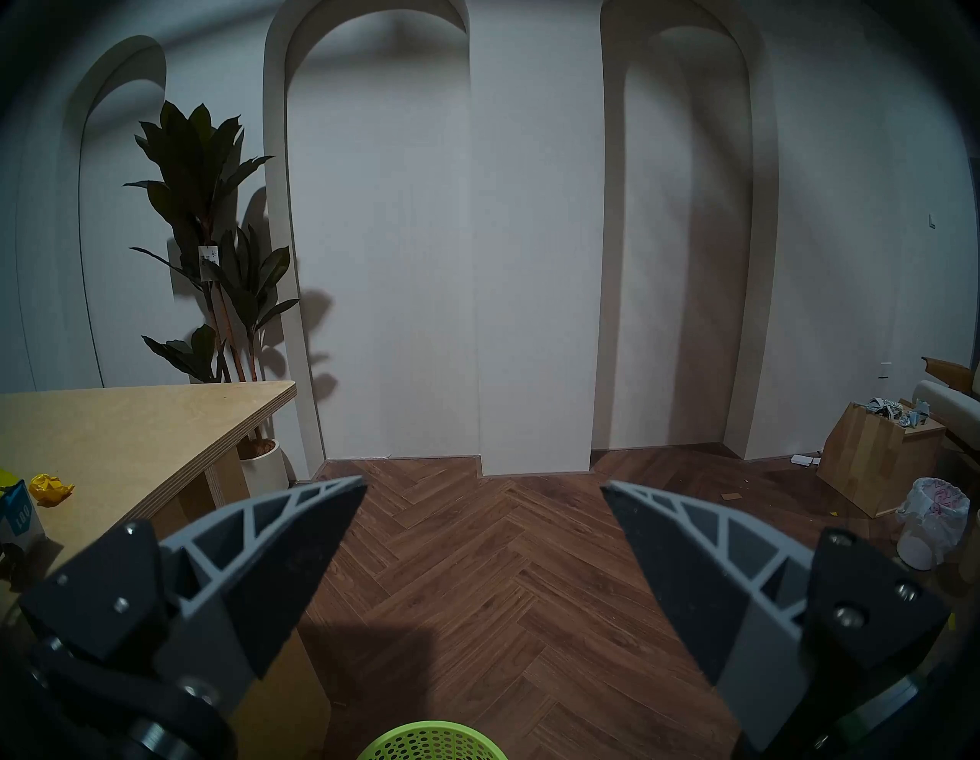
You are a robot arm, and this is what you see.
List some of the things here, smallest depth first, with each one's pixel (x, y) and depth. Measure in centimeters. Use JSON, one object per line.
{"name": "potted plant", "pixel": [192, 155], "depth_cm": 102.7}
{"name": "white plant pot", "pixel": [266, 473], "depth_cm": 145.4}

